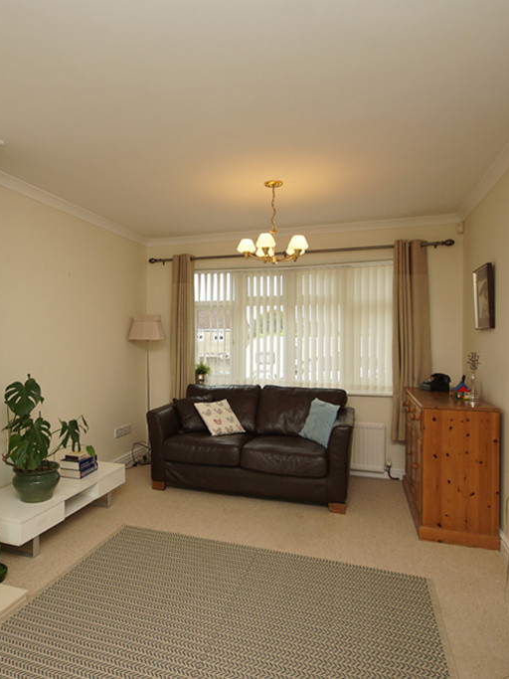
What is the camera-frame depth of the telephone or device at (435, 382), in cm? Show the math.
Edges: (419, 385), (450, 387)
Physical span parallel to the image plane ≈ 26.6 cm
Span in pixels = √((450 - 419)² + (387 - 385)²) = 31 px
Focal length ≈ 420 px
Depth = focal length · physical span / span in pixels = 420 · 26.6 / 31 = 360.4 cm
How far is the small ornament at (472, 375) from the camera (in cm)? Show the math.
Edges: (473, 351), (473, 407)
Physical span parallel to the image plane ≈ 39.2 cm
Span in pixels = 407 - 351 = 56 px
Depth = focal length · physical span / span in pixels = 420 · 39.2 / 56 = 294.0 cm
